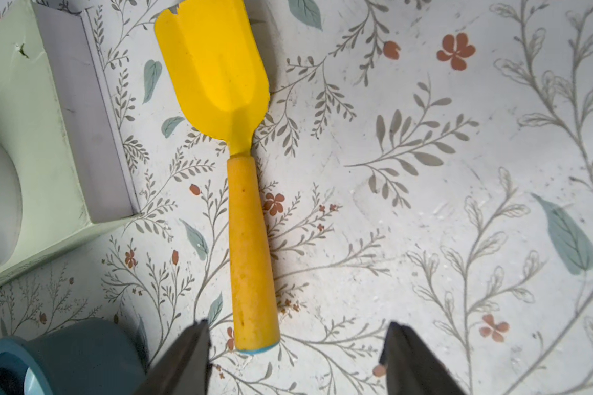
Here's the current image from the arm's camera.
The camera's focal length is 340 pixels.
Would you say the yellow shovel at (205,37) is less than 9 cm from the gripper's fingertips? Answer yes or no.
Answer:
No.
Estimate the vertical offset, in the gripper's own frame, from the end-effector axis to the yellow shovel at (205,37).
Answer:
Up 4.9 cm.
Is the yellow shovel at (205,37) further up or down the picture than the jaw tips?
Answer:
Up.
